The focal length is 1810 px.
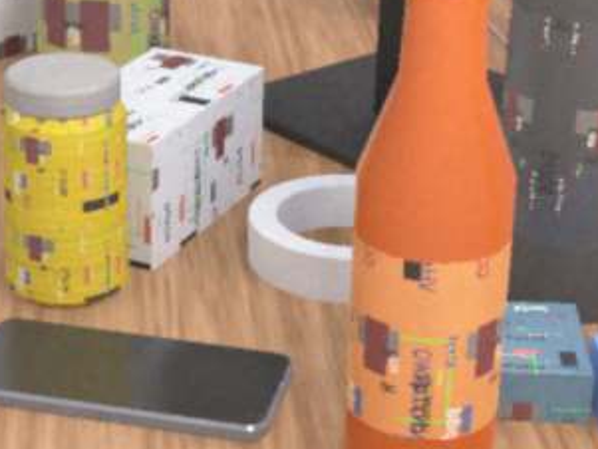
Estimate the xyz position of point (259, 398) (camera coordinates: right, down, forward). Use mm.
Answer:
(-17, 75, 785)

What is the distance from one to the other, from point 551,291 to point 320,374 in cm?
12.5

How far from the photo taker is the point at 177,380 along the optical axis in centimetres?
79.6

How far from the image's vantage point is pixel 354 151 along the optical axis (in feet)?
3.400

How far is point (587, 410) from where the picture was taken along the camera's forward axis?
31.02 inches

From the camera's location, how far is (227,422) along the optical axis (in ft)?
2.513

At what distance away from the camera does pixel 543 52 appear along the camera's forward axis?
82.7cm

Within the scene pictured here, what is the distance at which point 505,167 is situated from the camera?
67.1cm

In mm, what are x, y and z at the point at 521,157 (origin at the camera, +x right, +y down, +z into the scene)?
(104, -31, 855)

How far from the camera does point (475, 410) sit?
2.301ft

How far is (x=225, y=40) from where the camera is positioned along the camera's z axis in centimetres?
123.7

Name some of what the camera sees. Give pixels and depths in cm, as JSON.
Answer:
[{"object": "bottle", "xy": [430, 253], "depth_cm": 66.6}]
